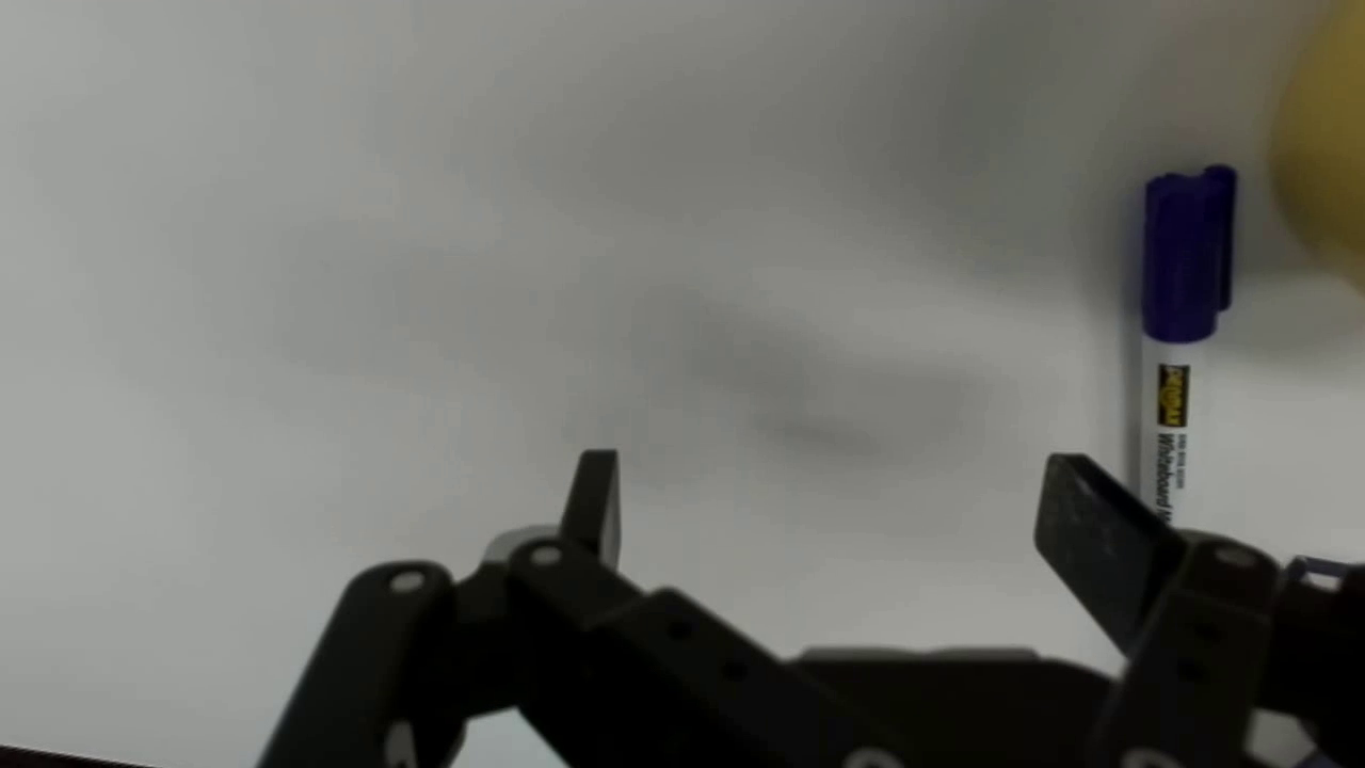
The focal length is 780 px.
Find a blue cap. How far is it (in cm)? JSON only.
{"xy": [1191, 201], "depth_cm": 17.1}
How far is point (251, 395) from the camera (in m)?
0.231
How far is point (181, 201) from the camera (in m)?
0.197
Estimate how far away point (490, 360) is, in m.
0.219
